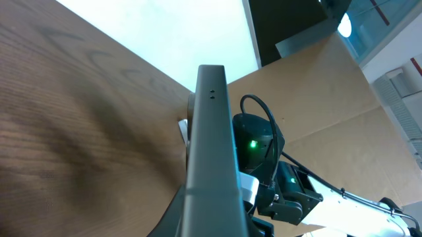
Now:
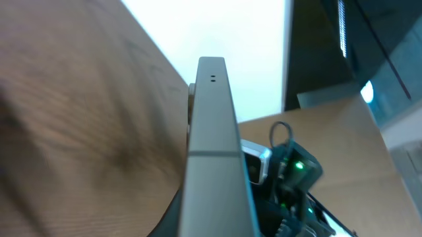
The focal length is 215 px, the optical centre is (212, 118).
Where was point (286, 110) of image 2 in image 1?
[264, 65]
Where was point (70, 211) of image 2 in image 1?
out of view
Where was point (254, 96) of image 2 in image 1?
[225, 57]
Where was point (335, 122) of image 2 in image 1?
[314, 66]
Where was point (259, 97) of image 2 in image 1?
[230, 58]
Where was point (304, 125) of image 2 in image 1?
[283, 77]
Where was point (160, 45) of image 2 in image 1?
[97, 23]
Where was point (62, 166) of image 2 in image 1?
out of view
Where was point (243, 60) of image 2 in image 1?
[200, 21]
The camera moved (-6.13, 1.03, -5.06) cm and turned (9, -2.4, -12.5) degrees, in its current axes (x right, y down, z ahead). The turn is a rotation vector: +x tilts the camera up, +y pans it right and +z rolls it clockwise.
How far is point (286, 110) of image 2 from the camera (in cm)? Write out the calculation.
In image 1: (264, 65)
Lens distortion: small
Without the rotation = (264, 65) rotated by (-9, 2.4, 12.5) degrees = (279, 112)
Disparity in x = 279 - 286 = -7 px, too small to triangulate
Estimated depth: about 115.1 cm
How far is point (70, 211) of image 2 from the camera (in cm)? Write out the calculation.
In image 1: out of view, so can't triangulate
Estimated depth: about 24.5 cm
